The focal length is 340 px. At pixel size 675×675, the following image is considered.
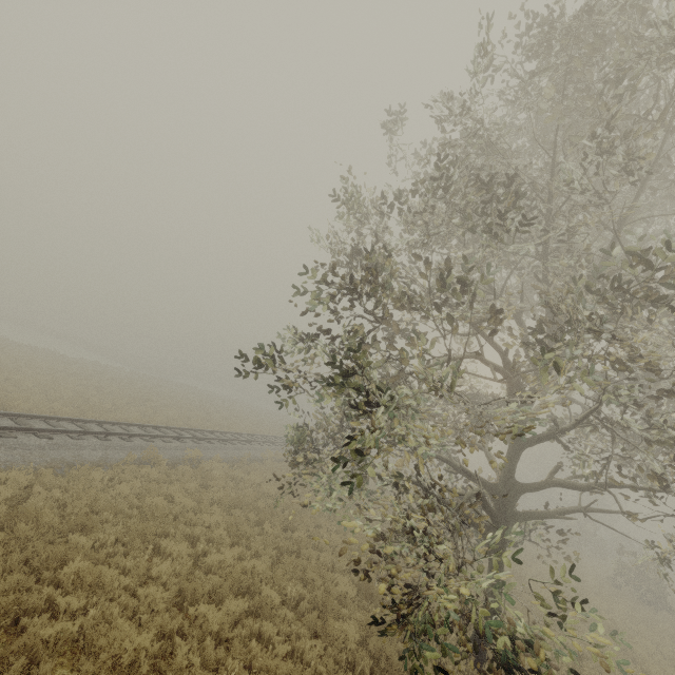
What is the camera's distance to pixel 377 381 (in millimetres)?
6285

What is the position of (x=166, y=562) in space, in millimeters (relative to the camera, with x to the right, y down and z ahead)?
(-4035, 5301, 7945)

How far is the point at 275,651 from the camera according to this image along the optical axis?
6512 millimetres

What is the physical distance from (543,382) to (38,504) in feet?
37.7

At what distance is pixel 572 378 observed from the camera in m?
4.95

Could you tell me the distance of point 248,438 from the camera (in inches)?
974

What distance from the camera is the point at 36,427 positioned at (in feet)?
37.9

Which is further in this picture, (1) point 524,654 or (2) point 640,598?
(2) point 640,598

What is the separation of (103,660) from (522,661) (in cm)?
594

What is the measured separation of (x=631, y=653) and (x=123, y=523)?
58.7 feet

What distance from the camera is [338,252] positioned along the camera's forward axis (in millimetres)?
8516

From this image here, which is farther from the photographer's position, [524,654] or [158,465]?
[158,465]

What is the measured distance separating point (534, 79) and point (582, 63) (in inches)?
35.4

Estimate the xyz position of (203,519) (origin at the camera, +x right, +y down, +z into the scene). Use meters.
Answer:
(-4.37, 5.91, 10.96)

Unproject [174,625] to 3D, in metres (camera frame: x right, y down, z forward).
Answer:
(-3.01, 5.32, 6.23)

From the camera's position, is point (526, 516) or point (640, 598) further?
point (640, 598)

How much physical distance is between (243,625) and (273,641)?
78 centimetres

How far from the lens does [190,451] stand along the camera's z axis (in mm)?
16781

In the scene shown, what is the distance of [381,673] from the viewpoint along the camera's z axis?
710 cm

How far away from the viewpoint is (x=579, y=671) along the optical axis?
9680 mm

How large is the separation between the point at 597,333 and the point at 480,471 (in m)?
8.87

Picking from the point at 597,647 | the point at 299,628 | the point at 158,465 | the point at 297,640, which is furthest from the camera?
the point at 158,465

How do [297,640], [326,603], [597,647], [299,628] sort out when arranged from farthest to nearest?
1. [326,603]
2. [299,628]
3. [297,640]
4. [597,647]
